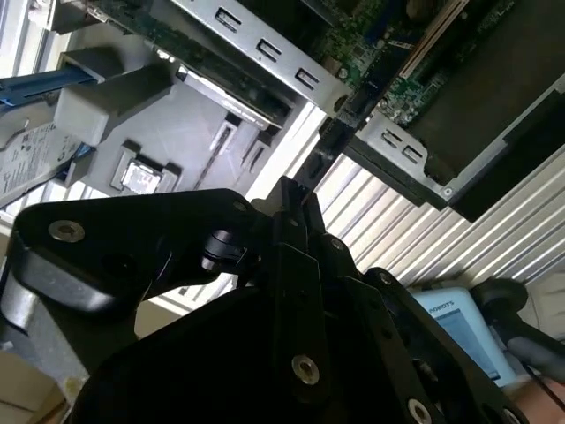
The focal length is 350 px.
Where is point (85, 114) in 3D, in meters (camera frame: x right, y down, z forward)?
(-0.118, -0.058, 0.207)

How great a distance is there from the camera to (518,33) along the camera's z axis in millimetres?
261

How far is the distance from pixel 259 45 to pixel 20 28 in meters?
0.291

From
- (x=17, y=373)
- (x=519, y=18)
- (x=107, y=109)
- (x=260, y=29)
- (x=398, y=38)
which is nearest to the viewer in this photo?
(x=398, y=38)

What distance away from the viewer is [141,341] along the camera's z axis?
0.063m

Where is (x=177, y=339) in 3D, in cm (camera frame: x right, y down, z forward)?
(-2.0, 2.4, 6.5)

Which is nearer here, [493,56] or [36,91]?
[36,91]

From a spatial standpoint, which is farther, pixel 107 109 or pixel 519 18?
pixel 519 18

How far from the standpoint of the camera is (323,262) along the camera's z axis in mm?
113

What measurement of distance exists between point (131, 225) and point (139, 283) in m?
0.018

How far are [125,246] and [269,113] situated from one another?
21.8 centimetres

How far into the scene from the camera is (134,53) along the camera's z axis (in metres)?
0.317

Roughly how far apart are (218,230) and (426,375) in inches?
2.68

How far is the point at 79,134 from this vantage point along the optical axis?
0.704 feet

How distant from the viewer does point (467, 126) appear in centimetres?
25.6

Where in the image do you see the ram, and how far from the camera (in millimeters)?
[324,153], 143 millimeters

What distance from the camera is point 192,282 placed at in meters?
0.100

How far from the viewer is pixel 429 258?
0.428 m
